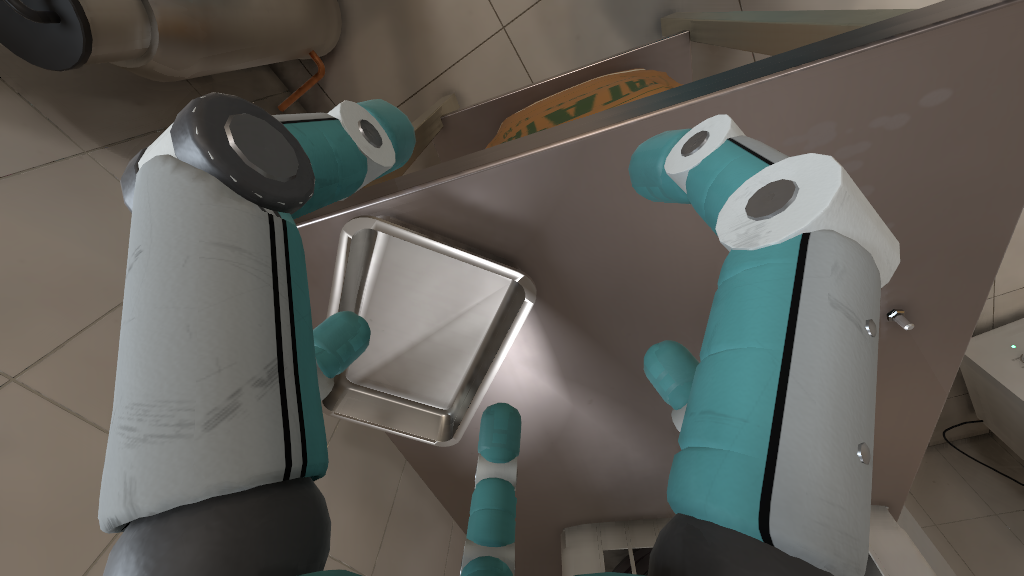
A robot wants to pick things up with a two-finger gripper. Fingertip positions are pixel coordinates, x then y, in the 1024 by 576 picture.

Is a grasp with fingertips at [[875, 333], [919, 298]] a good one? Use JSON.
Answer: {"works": true}

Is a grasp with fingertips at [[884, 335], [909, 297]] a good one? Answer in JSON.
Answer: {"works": true}

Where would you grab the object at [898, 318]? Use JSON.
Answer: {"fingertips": [[874, 325], [919, 306]]}

